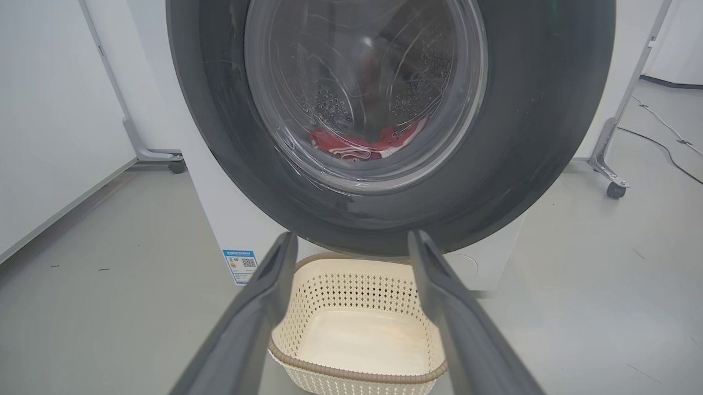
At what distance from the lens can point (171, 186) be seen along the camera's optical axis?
1.092 metres

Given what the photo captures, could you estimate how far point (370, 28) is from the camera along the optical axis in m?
0.401

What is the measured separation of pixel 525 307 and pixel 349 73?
1.992 ft

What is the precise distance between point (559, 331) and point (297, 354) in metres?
0.533

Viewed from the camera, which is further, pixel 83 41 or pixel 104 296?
pixel 83 41

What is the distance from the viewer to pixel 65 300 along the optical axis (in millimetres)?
638

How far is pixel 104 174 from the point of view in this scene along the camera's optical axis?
98.0 cm

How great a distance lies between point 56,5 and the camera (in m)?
0.769

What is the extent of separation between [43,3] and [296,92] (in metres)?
0.905

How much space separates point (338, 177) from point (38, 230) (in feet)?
3.063

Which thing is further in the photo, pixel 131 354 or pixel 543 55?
pixel 131 354

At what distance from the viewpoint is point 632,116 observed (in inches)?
67.93

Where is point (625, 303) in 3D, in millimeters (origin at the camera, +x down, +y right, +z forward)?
(242, 628, 618)

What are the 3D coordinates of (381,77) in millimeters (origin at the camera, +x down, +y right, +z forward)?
(-185, 46, 444)

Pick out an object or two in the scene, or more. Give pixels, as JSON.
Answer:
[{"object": "cable", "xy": [667, 149]}]

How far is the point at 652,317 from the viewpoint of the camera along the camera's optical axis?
0.583 metres

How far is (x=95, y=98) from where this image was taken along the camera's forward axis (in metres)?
0.927
